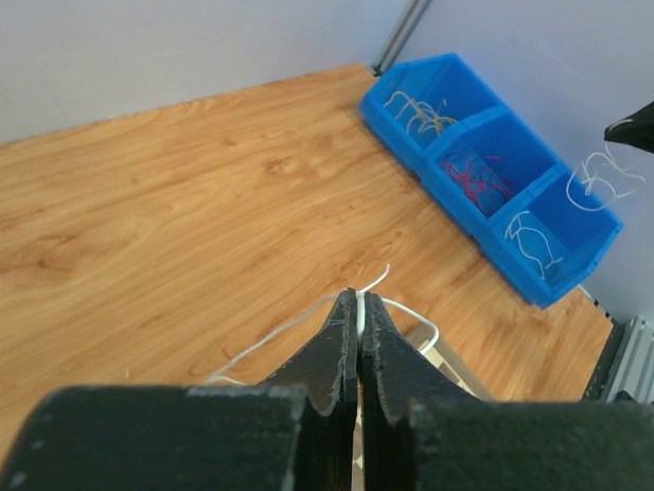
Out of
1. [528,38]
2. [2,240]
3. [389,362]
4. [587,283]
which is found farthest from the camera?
[587,283]

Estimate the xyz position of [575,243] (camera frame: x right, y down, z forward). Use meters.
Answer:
(0.477, -0.004, 0.842)

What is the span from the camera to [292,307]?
55.4cm

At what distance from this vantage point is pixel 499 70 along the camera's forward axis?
832 millimetres

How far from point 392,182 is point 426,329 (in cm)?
27.6

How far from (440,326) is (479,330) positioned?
0.07 metres

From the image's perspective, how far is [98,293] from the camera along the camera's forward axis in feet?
1.56

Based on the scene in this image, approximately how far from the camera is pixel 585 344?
2.403 ft

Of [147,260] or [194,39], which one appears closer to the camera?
[147,260]

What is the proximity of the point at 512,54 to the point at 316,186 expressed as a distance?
454mm

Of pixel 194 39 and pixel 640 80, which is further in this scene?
pixel 640 80

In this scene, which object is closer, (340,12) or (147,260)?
(147,260)

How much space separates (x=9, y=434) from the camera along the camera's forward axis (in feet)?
1.27

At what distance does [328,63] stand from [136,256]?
525 millimetres

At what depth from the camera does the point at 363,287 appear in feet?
2.00

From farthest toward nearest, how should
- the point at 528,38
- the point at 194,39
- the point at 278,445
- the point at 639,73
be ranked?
the point at 528,38
the point at 639,73
the point at 194,39
the point at 278,445

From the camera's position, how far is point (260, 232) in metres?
0.60

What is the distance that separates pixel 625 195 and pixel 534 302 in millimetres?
278

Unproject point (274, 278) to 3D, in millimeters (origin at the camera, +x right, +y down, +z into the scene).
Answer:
(-63, 40, 566)

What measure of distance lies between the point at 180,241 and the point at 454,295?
38.9cm

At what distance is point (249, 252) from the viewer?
0.57 m

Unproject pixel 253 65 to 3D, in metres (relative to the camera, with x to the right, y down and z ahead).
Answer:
(-0.110, -0.274, 0.710)

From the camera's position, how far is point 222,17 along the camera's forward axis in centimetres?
59.4
